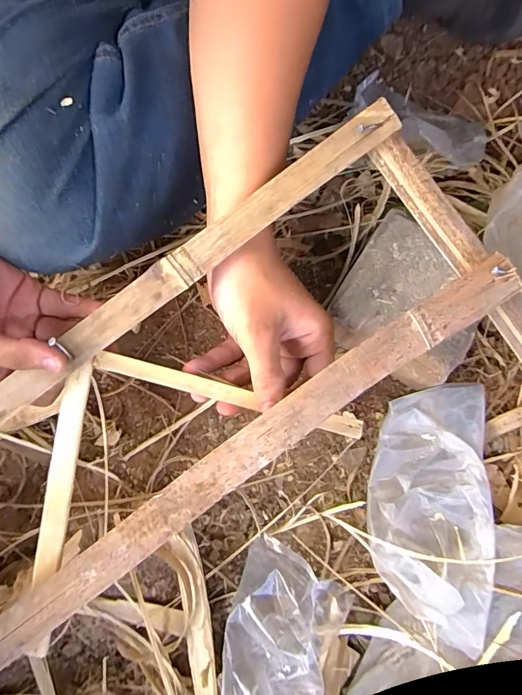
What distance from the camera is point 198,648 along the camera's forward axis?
11.63 inches

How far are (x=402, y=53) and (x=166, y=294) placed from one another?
0.380 m

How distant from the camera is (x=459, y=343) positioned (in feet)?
0.972

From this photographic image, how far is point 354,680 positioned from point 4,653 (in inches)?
9.10

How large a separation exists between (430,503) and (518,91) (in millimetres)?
390

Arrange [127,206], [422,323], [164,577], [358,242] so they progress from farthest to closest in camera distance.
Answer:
1. [358,242]
2. [164,577]
3. [127,206]
4. [422,323]

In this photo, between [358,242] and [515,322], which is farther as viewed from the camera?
[358,242]

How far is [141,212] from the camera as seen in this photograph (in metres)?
0.293

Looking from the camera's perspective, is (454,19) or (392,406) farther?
(454,19)

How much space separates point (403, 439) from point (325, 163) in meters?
0.199

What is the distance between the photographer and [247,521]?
323 millimetres

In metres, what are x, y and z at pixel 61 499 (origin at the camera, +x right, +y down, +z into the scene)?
(-0.122, 0.093, 0.259)

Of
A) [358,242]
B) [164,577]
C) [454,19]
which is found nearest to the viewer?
[164,577]

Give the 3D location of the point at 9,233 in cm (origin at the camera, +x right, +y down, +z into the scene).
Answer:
(-14.6, -6.6, 24.6)

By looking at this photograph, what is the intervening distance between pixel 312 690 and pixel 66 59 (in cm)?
41.4

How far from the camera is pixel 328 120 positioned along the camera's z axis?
1.336 ft

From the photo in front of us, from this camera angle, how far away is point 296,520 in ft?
1.062

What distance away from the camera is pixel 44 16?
0.241 metres

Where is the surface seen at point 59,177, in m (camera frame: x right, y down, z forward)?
(-0.115, -0.097, 0.243)

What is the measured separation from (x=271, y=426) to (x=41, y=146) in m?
0.203

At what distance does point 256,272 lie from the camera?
256 millimetres

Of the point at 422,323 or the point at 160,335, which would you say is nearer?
the point at 422,323

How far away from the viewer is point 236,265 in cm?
25.7
